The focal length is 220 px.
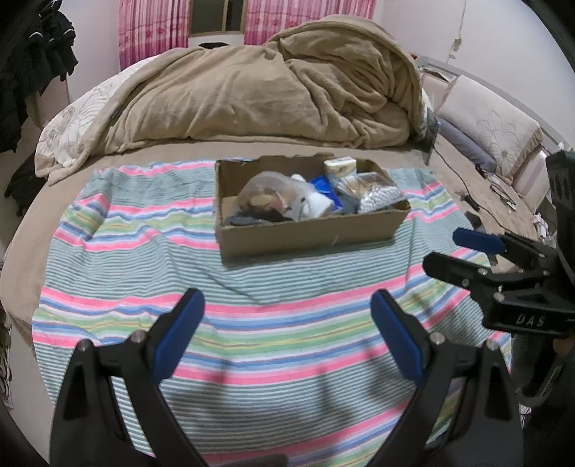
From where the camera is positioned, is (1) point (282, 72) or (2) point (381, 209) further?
(1) point (282, 72)

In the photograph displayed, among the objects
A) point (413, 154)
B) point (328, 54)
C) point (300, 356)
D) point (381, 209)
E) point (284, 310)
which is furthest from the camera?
point (413, 154)

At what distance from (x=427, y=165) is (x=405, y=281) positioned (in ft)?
1.904

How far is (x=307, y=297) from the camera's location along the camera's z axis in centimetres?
24.9

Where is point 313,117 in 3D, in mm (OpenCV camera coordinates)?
(70, -287, 493)

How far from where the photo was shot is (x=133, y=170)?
32.8 centimetres

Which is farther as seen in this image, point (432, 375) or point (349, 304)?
point (349, 304)

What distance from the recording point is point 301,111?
47.9cm

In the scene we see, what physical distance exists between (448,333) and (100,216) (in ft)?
1.808

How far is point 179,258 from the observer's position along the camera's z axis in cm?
23.2

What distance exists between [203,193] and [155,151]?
25.7cm

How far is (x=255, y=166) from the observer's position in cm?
30.1

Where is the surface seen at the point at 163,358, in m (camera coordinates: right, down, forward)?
(-0.048, 0.050, 0.066)

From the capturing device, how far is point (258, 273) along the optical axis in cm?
24.9

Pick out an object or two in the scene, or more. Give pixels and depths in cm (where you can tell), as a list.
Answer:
- tissue pack [340,166]: 30.8 cm
- striped cloth [251,323]: 22.8 cm
- cardboard box [312,235]: 25.7 cm
- clear plastic bag [267,195]
- rumpled tan blanket [270,86]: 44.5 cm

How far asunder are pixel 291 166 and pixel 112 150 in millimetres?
485

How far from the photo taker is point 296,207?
23.6 cm

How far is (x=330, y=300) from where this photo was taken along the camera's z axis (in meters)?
0.255
